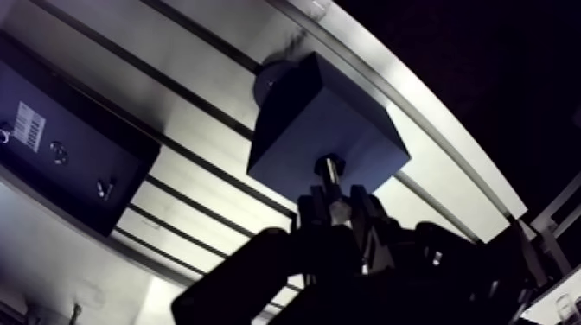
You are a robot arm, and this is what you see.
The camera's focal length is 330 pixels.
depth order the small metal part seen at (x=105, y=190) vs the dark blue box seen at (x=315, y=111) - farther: The small metal part
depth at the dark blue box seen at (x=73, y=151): 28 cm
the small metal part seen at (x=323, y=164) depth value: 20 cm
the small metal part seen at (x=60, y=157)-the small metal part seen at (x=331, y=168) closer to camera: The small metal part seen at (x=331, y=168)
